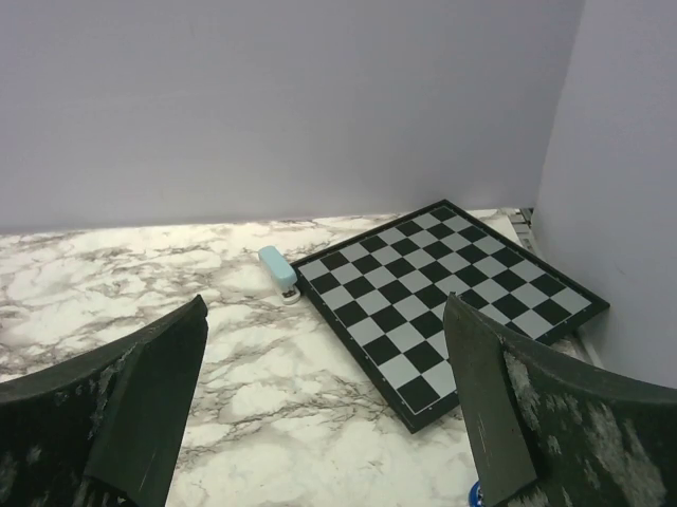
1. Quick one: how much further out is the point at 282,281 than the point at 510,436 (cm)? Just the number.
48.8
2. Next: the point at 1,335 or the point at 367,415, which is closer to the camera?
point at 367,415
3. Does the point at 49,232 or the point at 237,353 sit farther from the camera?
point at 49,232
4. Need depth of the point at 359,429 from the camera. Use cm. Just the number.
44.9
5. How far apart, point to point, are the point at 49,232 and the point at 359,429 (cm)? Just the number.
72.4
